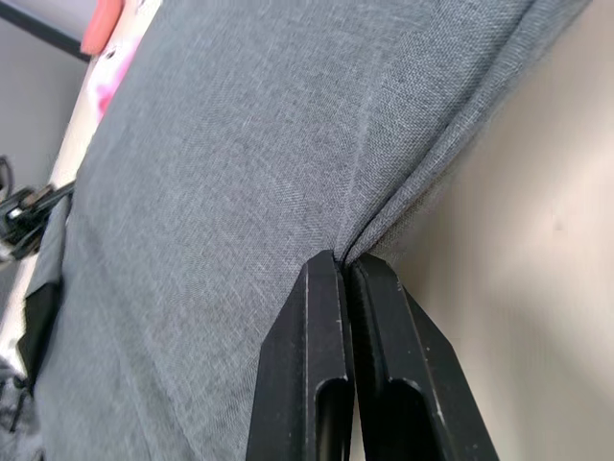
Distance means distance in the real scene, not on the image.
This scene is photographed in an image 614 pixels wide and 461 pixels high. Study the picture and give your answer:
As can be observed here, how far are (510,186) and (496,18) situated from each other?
0.049m

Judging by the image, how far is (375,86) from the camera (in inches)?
3.76

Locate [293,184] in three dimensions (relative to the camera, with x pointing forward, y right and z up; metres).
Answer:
(0.111, -0.003, 0.013)

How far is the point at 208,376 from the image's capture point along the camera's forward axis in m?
0.114

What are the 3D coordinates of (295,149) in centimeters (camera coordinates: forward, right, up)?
(11.4, -0.3, 2.5)

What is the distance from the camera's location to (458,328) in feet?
0.364

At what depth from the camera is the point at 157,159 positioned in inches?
6.78

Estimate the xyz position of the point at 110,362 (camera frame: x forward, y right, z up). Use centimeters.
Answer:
(17.1, -8.8, -6.0)

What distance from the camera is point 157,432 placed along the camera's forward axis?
0.128m

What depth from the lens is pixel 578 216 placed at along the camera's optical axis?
0.325ft

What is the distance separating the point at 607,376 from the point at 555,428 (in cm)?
1.7

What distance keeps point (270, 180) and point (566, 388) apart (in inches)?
3.78

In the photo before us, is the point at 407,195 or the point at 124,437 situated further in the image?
the point at 124,437

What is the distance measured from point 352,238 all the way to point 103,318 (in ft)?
0.516

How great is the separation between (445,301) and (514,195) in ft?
0.121

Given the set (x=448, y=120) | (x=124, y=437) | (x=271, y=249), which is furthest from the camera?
(x=124, y=437)

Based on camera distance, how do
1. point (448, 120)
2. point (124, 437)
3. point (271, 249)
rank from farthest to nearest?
point (124, 437) > point (271, 249) > point (448, 120)

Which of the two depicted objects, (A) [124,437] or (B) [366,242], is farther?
(A) [124,437]

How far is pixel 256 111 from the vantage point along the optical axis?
0.129m

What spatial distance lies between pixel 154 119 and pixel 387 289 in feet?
0.528

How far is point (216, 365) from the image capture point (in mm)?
112

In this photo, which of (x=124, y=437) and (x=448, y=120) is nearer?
(x=448, y=120)

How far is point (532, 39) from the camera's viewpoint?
76mm
